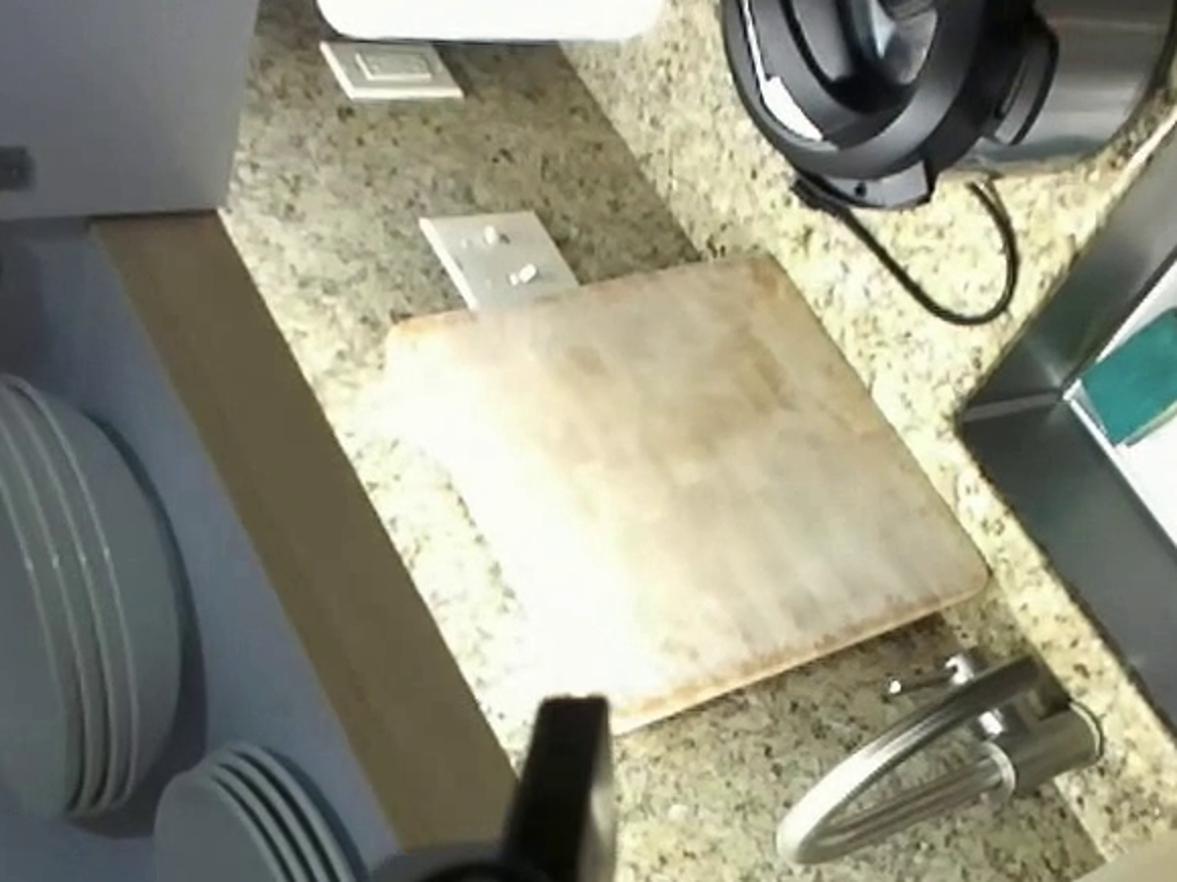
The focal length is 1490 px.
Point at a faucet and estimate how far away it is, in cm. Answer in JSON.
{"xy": [995, 698], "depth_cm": 88.6}
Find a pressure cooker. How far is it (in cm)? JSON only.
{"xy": [950, 7], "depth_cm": 83.1}
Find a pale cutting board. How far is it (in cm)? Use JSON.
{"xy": [714, 521], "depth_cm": 114.2}
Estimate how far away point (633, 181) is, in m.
1.42
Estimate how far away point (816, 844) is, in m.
0.95
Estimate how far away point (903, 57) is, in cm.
86.5
